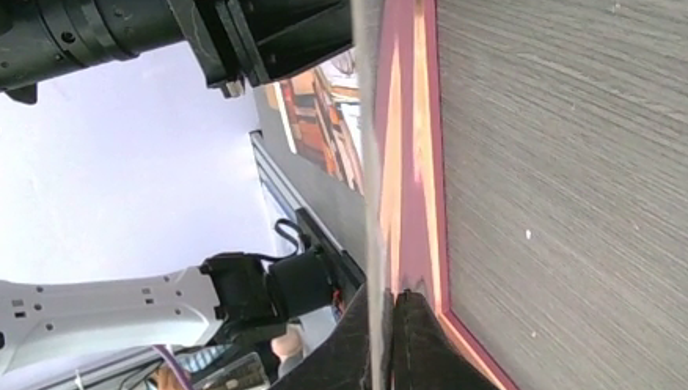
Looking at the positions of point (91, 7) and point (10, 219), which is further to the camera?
point (10, 219)

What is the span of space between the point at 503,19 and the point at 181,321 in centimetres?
43.2

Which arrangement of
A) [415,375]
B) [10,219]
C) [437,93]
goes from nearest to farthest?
[415,375] → [437,93] → [10,219]

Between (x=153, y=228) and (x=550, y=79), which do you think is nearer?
(x=550, y=79)

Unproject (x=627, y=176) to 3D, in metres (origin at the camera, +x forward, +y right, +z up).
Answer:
(0.244, 0.106, 0.007)

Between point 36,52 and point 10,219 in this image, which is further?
point 10,219

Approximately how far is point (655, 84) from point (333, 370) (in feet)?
0.569

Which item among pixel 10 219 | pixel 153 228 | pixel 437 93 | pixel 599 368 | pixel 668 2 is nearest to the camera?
pixel 668 2

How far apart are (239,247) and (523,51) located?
818mm

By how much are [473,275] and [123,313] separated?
32.8cm

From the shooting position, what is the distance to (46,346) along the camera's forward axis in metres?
0.544

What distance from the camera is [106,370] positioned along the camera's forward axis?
97.2cm

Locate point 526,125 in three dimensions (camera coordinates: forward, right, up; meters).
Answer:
(0.297, 0.082, 0.031)

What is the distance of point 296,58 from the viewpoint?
322 millimetres

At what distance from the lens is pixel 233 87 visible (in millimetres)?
318

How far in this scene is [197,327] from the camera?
62.8 centimetres

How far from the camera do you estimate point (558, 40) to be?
259 mm

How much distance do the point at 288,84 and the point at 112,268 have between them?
479mm

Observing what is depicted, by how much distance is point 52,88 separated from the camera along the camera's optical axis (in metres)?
0.855

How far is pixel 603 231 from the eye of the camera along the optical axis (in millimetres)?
266

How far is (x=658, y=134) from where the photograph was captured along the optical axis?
0.222m

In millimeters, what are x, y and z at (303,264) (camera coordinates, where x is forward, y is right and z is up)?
(704, -40, -72)

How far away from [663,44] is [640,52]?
1.1cm
